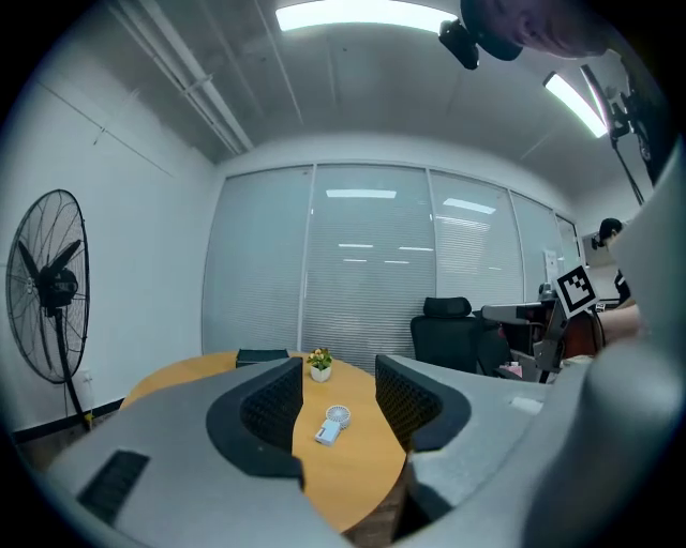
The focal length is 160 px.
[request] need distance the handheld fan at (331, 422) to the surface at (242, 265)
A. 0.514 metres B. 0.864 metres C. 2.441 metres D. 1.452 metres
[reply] D
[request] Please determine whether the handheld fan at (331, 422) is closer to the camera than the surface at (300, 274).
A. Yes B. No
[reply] A
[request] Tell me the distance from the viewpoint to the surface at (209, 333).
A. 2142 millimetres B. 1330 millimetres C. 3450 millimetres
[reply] B
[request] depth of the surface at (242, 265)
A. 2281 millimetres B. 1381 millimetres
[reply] B
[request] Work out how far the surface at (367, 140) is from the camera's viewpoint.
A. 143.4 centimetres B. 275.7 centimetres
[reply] A
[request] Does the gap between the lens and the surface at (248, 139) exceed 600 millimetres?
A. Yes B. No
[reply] A
